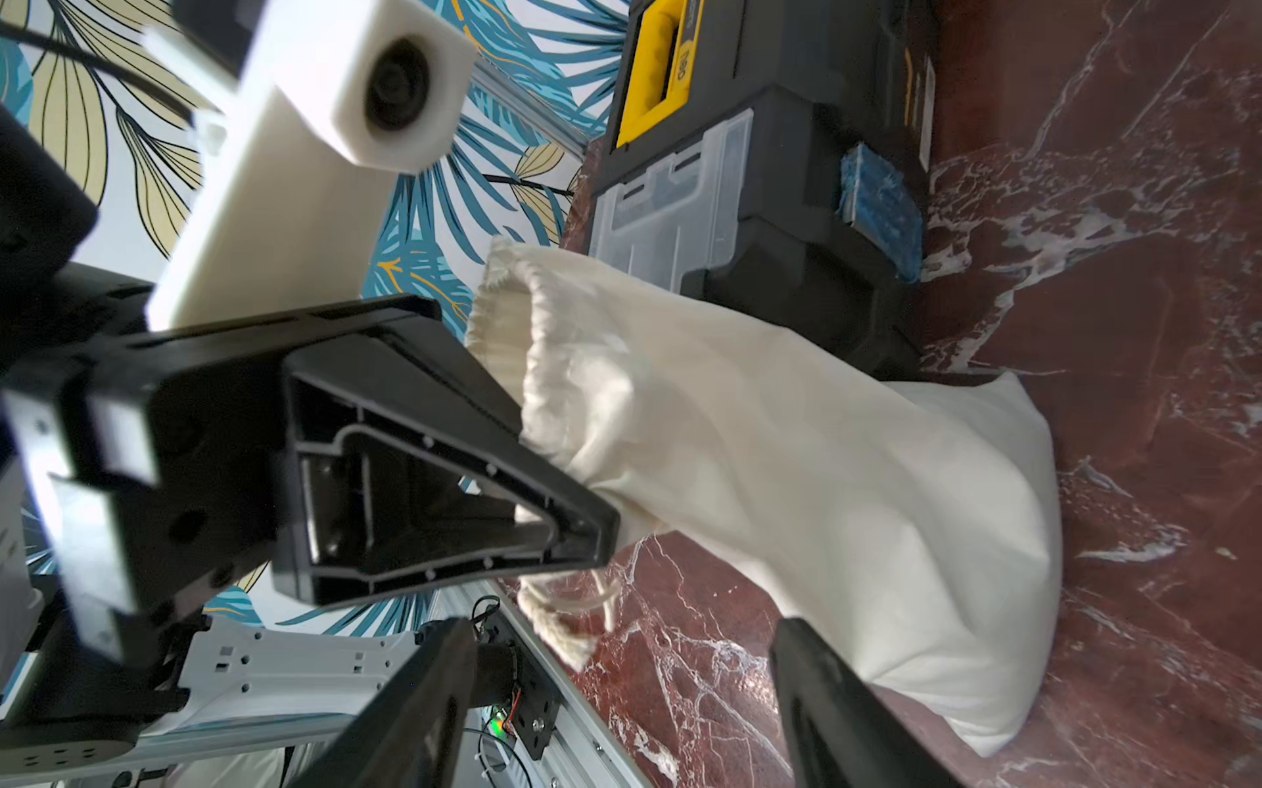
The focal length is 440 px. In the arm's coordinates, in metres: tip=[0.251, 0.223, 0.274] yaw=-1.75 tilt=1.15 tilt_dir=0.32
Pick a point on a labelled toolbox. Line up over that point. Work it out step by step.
Labelled toolbox: at (782, 83)
Going straight down, the gripper lands at: (873, 636)
Offset right in the picture ~ 0.035 m (measured parallel to the ground, though from here the point appears left of the landing spot)
Offset up in the picture ~ 0.229 m
Picture right, in the arm's axes = (cos(yaw), sin(yaw)) = (cos(-1.75), sin(-1.75)) = (-0.178, -0.984)
Picture up, in the arm's axes = (-sin(yaw), cos(yaw)) = (0.984, -0.178)
Move = offset right * picture right + offset up * picture up = 0.035 * (-0.178, -0.984) + 0.229 * (0.984, -0.178) = (0.219, -0.075) m
Goal = tip + move = (0.251, 0.223) + (0.219, -0.075) = (0.470, 0.148) m
Length of the move = sqrt(0.219**2 + (-0.075)**2) = 0.231 m
Lined up to begin with (within 0.02 m)? 0.231 >= 0.02, so no
